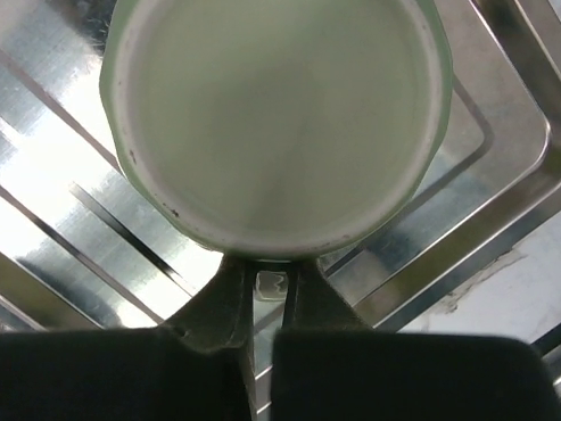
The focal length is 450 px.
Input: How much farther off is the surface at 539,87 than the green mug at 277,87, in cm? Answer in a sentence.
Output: My estimate is 8.0 cm.
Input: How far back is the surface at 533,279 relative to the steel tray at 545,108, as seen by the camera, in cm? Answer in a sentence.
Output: My estimate is 3.7 cm.
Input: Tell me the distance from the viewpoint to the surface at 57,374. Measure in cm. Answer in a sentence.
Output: I'd estimate 3.3 cm.
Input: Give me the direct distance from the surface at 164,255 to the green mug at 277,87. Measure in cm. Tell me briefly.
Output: About 12.6 cm apart.
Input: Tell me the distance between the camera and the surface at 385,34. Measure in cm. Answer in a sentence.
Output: It's about 9.8 cm away.
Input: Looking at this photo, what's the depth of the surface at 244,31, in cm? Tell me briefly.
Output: Close to 9.8 cm.
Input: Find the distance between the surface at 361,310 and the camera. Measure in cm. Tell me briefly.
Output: Maybe 22.2 cm.
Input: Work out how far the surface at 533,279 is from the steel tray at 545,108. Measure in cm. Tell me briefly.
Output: Best guess: 8.9 cm.
